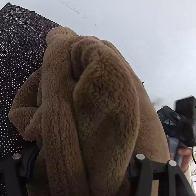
distance from the brown fleece towel at pixel [90, 115] to the spot at [101, 140] (cm)?
1.7
How long would a straight line from the spot at [34, 159] to the spot at [88, 166] be (cm)?
3.9
What's the depth to the brown fleece towel at pixel [90, 115] (cm)?
7.1
